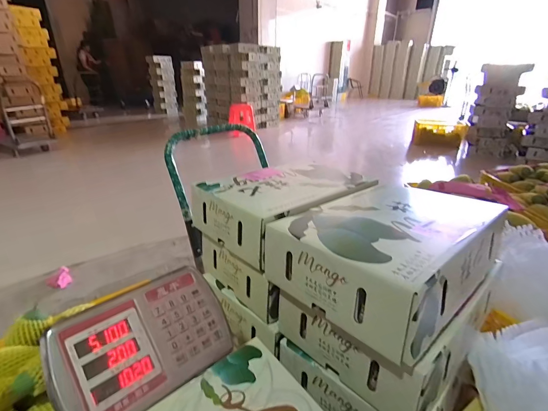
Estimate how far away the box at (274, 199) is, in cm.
76.5
